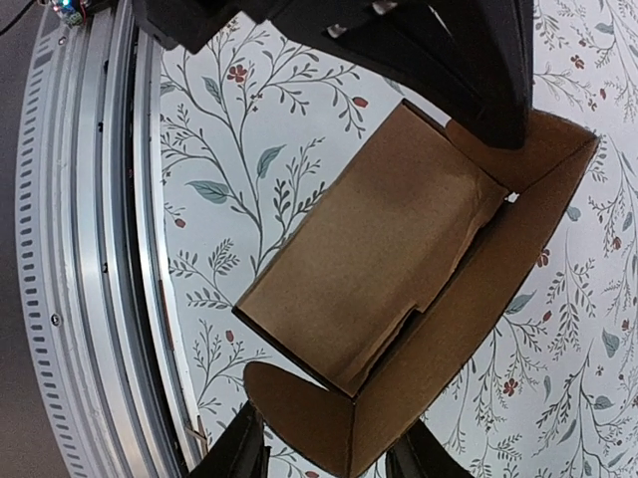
What's the offset between my fingertips and the plain brown cardboard paper box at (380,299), per axis of my own frame?
Answer: Roughly 0.021 m to the right, 0.014 m up and 0.040 m forward.
